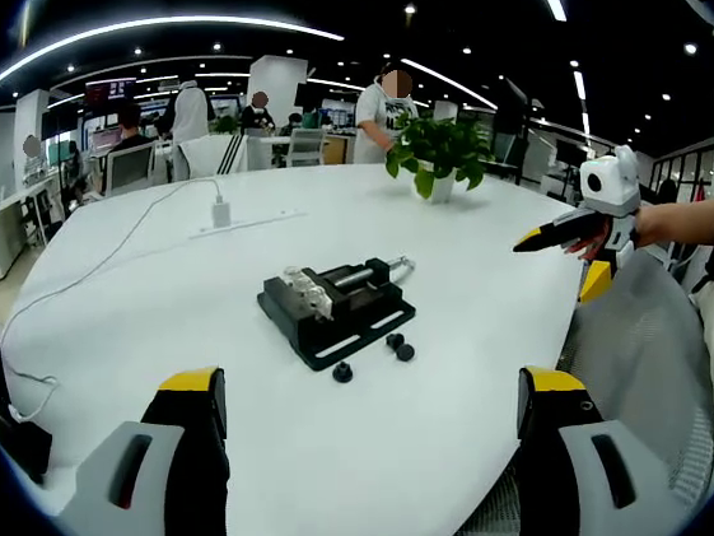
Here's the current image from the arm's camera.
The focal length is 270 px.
nearer item, the spot at pixel [504, 217] vs the spot at pixel [252, 224]:
spot at pixel [252, 224]
front-most of the spot at pixel [547, 264], the spot at pixel [420, 85]:
spot at pixel [547, 264]
the spot at pixel [472, 110]/the spot at pixel [455, 350] farther from lens:
spot at pixel [472, 110]
line length the spot at pixel [252, 224] to the spot at pixel [420, 85] (millimeters):
5886
the spot at pixel [280, 79] depth (from camera) (millimeters):
4103
